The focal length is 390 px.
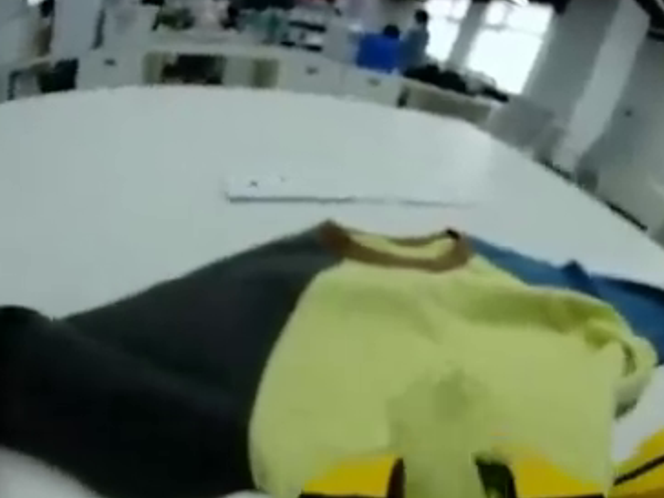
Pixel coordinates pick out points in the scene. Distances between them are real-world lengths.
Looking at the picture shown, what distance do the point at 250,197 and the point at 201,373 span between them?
8.04 inches

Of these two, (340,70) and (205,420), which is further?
(340,70)

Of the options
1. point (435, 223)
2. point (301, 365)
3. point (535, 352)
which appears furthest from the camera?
point (435, 223)

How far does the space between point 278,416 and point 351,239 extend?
15.5 centimetres

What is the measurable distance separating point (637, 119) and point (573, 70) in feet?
3.624

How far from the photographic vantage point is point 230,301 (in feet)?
0.707

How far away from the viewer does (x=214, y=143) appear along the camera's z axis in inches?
18.09

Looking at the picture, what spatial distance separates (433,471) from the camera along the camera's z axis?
10.1 centimetres

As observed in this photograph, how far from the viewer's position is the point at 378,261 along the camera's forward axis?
0.896 feet

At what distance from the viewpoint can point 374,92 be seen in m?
2.232

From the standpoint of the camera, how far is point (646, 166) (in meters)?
3.349

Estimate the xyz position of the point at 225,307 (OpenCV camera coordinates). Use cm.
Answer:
(-6.1, 3.0, 21.1)

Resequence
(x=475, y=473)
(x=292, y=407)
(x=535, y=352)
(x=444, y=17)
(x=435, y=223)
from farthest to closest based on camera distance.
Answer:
(x=444, y=17) > (x=435, y=223) > (x=535, y=352) > (x=292, y=407) > (x=475, y=473)

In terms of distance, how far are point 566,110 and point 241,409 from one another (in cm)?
443.0

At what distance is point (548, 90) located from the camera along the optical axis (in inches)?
145.58

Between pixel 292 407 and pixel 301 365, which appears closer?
pixel 292 407

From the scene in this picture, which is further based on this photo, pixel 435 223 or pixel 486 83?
pixel 486 83

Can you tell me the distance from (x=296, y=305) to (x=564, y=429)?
15.7 centimetres

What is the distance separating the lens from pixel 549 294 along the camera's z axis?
249 mm

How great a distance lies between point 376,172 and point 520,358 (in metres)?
0.312

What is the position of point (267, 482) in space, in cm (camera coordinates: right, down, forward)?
(-3.0, 8.4, 12.6)

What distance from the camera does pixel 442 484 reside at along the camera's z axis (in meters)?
0.098

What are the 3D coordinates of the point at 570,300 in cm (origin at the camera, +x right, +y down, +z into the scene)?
(17.5, 3.6, 24.6)
